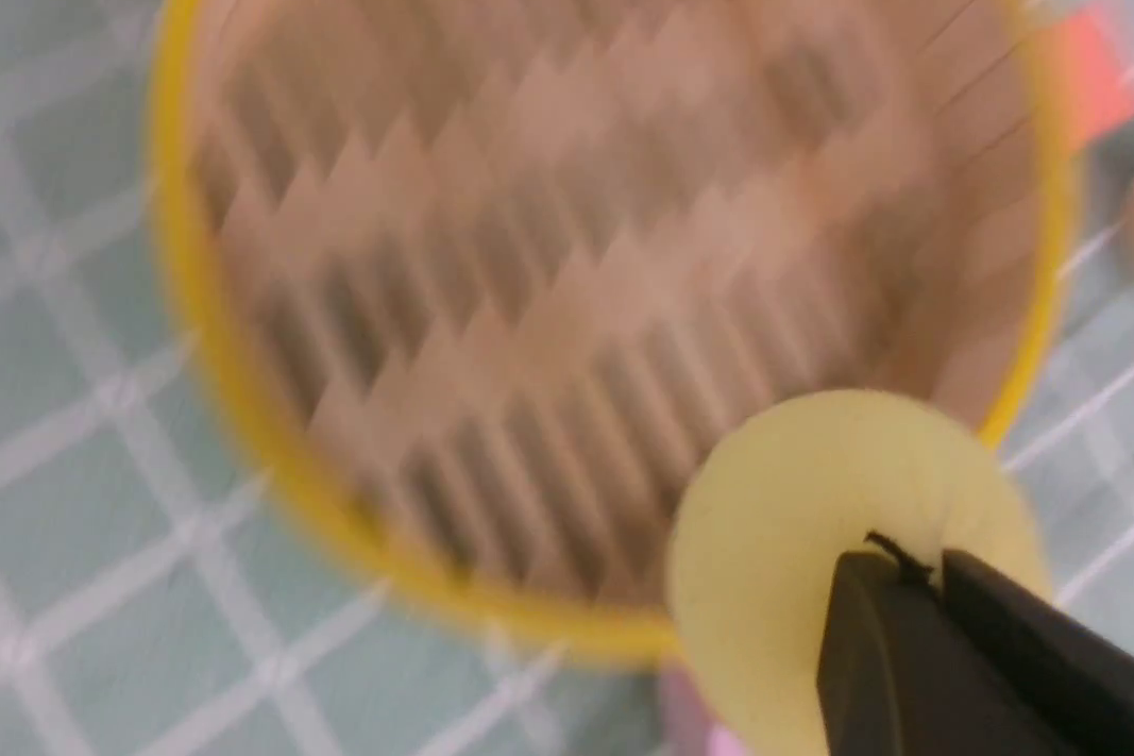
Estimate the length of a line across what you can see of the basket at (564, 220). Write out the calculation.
Actual size ≈ 20.8 cm
Edges: (187, 328), (1051, 328)
Size in pixels = 1051 - 187 = 864 px
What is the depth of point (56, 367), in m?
0.25
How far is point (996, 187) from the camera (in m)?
0.27
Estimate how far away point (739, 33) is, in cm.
27.9
